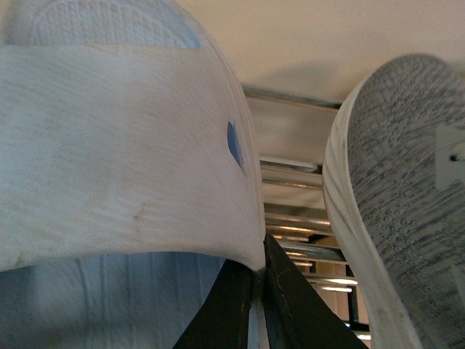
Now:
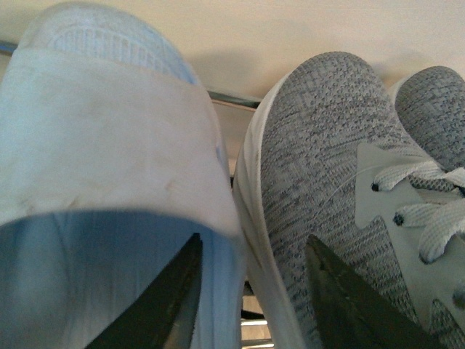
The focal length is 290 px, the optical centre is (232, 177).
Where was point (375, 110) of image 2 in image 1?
[451, 99]
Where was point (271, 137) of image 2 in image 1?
[356, 128]
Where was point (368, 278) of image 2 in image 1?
[449, 229]
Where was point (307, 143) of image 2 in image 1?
[389, 130]
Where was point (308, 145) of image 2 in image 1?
[390, 131]
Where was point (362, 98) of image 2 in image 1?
[438, 90]
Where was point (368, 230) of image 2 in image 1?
[448, 192]
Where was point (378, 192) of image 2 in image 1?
[456, 161]
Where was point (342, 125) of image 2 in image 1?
[420, 113]
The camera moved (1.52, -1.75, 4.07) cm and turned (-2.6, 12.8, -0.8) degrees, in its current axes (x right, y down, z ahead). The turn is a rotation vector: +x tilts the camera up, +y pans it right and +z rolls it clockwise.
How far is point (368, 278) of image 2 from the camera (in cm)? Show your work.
Match in image 1: (449, 229)
Lens distortion: small
With the camera's turn undone = (449, 229) rotated by (2.6, -12.8, 0.8) degrees = (360, 212)
Shift in y = 212 - 278 = -66 px
Pixels from centre = 212 - 177 = 35 px
Depth = (focal length * move down - pixels from centre * move ahead) / shift = (290 * (-1.75) - 35 * 4.07) / (-66) = (-507.5 - 142.45) / (-66) = -649.95 / (-66) = 9.8 cm
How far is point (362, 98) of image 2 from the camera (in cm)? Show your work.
Match in image 1: (438, 90)
Lens distortion: small
With the camera's turn undone = (438, 90) rotated by (2.6, -12.8, 0.8) degrees = (356, 89)
Shift in y = 89 - 98 = -9 px, too small to triangulate
Depth by eye ≈ 14.2 cm
